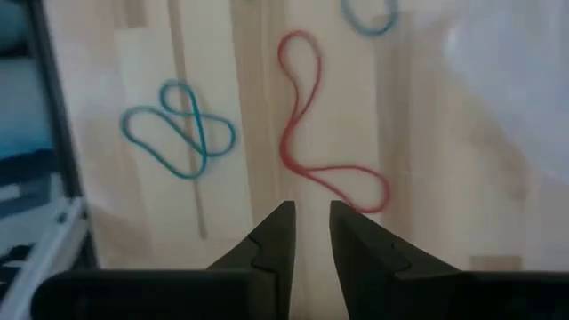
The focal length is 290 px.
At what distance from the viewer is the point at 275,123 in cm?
19.5

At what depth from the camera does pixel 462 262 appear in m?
0.189

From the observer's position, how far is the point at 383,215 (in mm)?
193

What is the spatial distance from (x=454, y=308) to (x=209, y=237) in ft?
0.658

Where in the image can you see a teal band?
(178, 129)

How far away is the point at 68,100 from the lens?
0.724 feet

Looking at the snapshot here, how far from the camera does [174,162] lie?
21.3cm

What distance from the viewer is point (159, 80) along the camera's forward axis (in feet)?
0.670

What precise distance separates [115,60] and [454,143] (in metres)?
0.238

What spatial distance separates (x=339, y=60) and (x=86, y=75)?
185 mm

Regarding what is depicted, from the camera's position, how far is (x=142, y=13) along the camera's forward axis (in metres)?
0.198

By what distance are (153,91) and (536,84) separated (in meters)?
0.242

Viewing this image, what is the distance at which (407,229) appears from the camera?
0.628 ft

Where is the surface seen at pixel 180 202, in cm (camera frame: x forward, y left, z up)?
(21.9, 8.0, -3.0)

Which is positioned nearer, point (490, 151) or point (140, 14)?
point (490, 151)

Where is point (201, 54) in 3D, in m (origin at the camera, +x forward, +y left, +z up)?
(0.195, 0.057, 0.073)

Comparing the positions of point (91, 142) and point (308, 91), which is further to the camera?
point (91, 142)

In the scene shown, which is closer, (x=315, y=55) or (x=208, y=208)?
(x=315, y=55)
